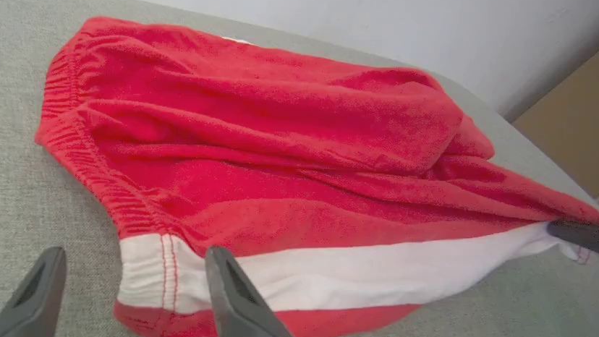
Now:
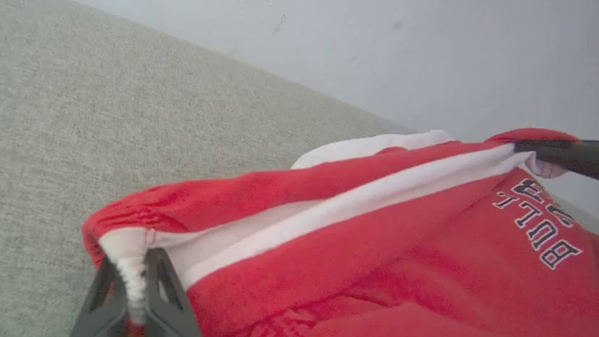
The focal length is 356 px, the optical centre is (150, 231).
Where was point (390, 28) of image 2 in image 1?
out of view
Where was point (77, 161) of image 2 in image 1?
out of view
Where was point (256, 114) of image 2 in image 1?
[73, 11]
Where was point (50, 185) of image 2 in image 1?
out of view
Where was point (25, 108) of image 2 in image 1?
out of view
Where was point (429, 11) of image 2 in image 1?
out of view
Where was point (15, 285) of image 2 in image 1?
out of view
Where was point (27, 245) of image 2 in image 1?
out of view
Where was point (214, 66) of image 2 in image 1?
out of view
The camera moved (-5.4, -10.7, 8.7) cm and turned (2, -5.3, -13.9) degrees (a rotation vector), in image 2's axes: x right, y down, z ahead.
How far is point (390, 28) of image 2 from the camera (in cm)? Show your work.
Match in image 1: out of view, so can't triangulate
Depth ≈ 38.1 cm
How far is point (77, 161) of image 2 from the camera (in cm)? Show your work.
Match in image 1: out of view, so can't triangulate
Depth ≈ 13.4 cm
